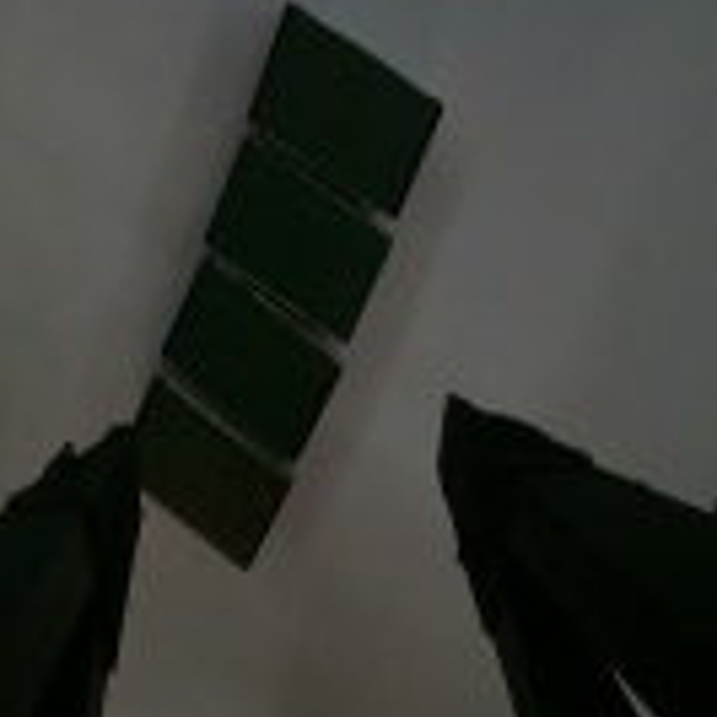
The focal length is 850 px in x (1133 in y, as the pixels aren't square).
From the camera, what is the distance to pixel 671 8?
0.722 ft

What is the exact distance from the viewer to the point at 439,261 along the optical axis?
0.228 meters

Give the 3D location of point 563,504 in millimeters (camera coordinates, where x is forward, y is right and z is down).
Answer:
(108, 25, 13)

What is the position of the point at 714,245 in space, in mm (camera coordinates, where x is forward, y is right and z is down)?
(230, 91, -22)

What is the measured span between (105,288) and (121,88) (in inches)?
1.58

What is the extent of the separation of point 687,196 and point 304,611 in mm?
132

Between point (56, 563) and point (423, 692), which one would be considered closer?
point (56, 563)

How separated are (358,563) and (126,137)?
10.9 centimetres

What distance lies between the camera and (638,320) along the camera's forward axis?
0.233 metres

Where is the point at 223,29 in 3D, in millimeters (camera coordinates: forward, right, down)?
(216, -35, -64)

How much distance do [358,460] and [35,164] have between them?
0.107 metres

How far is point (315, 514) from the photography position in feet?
0.781

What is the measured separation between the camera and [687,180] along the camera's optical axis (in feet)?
0.744

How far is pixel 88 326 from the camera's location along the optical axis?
0.739 ft

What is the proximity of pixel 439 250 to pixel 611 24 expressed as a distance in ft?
0.195

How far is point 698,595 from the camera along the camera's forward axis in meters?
0.088

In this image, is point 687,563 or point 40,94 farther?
point 40,94

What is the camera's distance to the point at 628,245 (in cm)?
22.9

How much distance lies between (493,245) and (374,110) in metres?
0.049

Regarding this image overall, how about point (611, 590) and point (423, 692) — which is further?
point (423, 692)

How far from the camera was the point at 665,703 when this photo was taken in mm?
87
